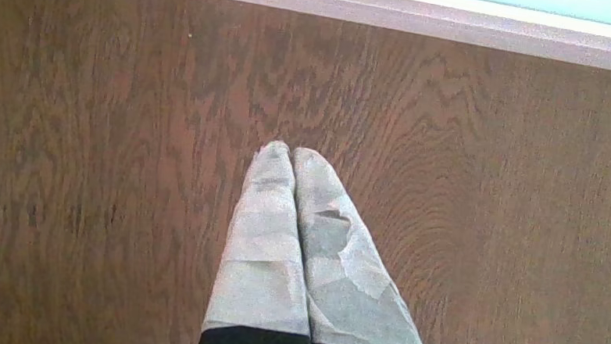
What is the depth value of the spot at pixel (x=230, y=163)? (Unit: centimetres) Tell me briefly.
Maybe 58.0 cm.
Give the 3D distance separating the spot at pixel (x=321, y=127) and the spot at pixel (x=43, y=213). (Unit: centimetres) Tell me briefly.
About 33.8 cm apart.
how far apart the spot at pixel (x=132, y=229) and the spot at pixel (x=608, y=67)
(Unit: centimetres) Tell me briefly.
About 58.6 cm, straight-line.
Now find how far the spot at pixel (x=230, y=163) is from the spot at pixel (x=180, y=333). (Unit: centimetres) Tell me briefly.
21.0 cm
